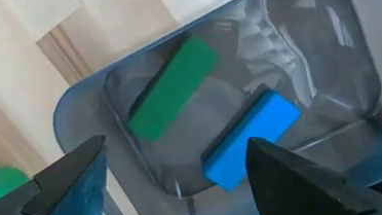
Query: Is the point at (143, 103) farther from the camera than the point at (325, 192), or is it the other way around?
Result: the point at (143, 103)
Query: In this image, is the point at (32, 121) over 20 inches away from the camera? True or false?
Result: false
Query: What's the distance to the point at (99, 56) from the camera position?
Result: 9 inches
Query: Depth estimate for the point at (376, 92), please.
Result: 10 inches
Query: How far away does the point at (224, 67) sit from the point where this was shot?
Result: 9 inches
